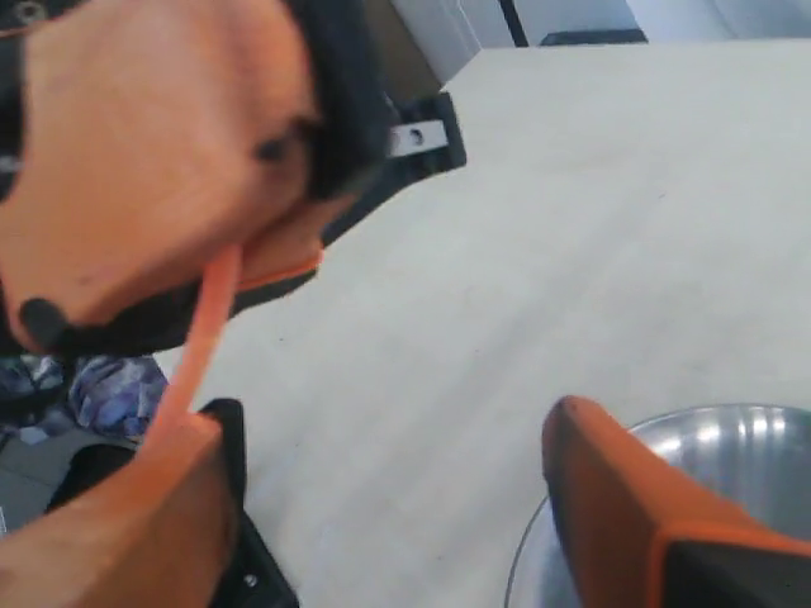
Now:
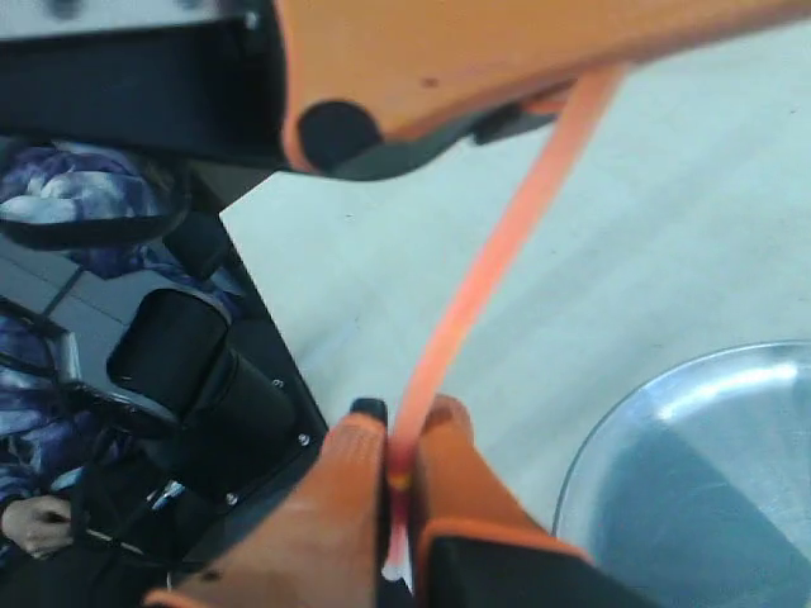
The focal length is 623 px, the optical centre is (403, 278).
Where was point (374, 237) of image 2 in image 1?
[307, 358]
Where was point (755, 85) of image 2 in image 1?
[627, 177]
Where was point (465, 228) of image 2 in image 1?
[392, 338]
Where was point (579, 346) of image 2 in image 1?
[510, 440]
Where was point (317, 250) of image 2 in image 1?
[252, 379]
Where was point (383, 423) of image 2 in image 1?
on the gripper
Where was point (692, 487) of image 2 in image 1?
hidden
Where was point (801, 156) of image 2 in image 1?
[674, 236]
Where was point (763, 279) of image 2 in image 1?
[661, 352]
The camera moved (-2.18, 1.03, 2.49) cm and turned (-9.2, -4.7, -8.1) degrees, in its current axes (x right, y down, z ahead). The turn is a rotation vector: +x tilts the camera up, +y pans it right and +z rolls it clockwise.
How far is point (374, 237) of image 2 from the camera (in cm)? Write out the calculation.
Match in image 1: (307, 358)
Lens distortion: small
With the camera's turn undone = (307, 358) rotated by (9.2, 4.7, 8.1) degrees = (356, 247)
Disparity in x = 356 - 374 = -18 px
Pixels from centre = 356 - 403 = -47 px
Depth = (focal length * move right - pixels from centre * move ahead) / disparity = (623 * (-2.18) - (-47) * 2.49) / (-18) = (-1358.14 - (-117.03)) / (-18) = -1241.11 / (-18) = 69.0 cm
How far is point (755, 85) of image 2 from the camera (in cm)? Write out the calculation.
Match in image 1: (627, 177)
Lens distortion: small
With the camera's turn undone = (627, 177) rotated by (9.2, 4.7, 8.1) degrees = (717, 105)
Disparity in x = 717 - 755 = -38 px
Pixels from centre = 717 - 403 = 314 px
Depth = (focal length * move right - pixels from centre * move ahead) / disparity = (623 * (-2.18) - 314 * 2.49) / (-38) = (-1358.14 - 781.86) / (-38) = -2140 / (-38) = 56.3 cm
